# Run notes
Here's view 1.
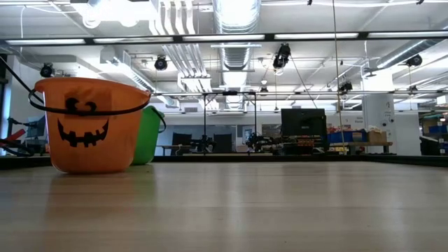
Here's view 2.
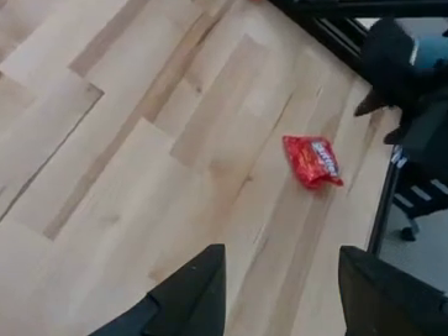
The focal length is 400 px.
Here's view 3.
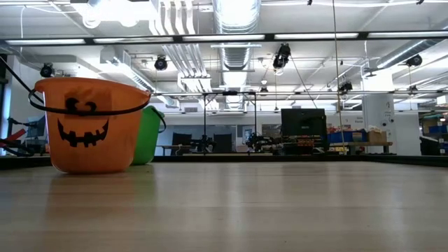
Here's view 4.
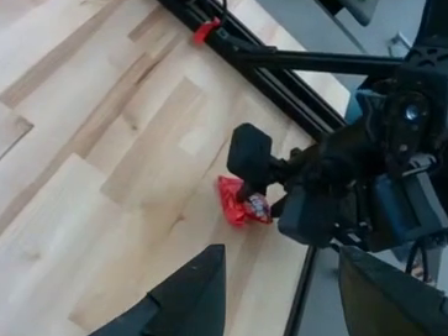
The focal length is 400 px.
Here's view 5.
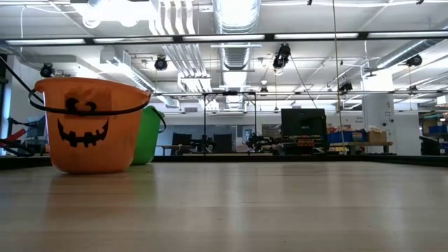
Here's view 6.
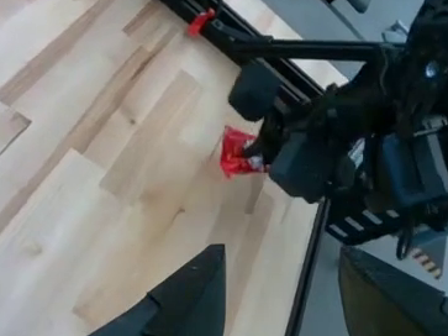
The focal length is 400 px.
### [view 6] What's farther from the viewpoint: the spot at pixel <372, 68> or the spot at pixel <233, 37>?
The spot at pixel <233, 37>

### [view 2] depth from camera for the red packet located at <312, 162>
Approx. 50 centimeters

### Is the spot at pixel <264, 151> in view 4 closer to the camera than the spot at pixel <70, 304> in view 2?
Nope

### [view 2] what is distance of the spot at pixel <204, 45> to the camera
Approx. 51 centimeters

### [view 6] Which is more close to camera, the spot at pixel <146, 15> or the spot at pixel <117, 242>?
The spot at pixel <117, 242>

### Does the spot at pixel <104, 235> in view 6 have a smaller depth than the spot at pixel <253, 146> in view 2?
Yep

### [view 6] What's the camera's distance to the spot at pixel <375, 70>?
Approx. 36 centimeters

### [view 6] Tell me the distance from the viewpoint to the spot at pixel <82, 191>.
Approx. 42 centimeters

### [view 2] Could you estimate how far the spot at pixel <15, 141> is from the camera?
Approx. 37 centimeters

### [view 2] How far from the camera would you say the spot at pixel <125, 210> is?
Approx. 39 centimeters

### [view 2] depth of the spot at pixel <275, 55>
Approx. 55 centimeters

